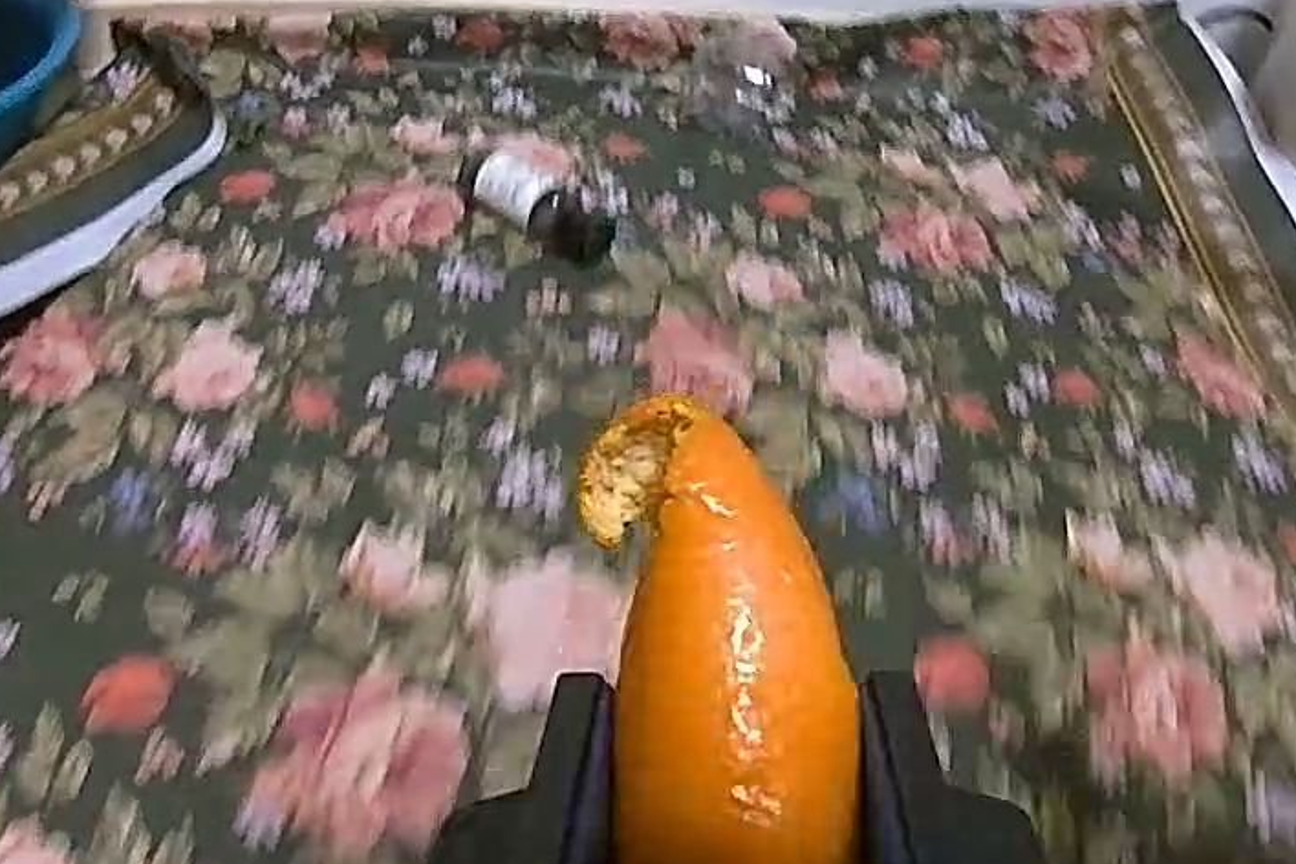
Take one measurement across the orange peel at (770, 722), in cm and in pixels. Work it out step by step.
Physical span ≈ 2.3 cm
Edge pixels: (614, 739), (856, 714)
Apparent span = √((856 − 614)² + (739 − 714)²) = 243 px
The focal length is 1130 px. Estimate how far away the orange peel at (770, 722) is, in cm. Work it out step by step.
Distance = focal length × physical span / apparent span = 1130 × 2.3 / 243 = 10.7 cm
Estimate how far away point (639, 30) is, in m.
0.562
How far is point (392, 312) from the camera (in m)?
0.413
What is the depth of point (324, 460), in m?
0.354
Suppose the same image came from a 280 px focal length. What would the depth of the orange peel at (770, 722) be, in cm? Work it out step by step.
Distance = focal length × physical span / apparent span = 280 × 2.3 / 243 = 2.7 cm
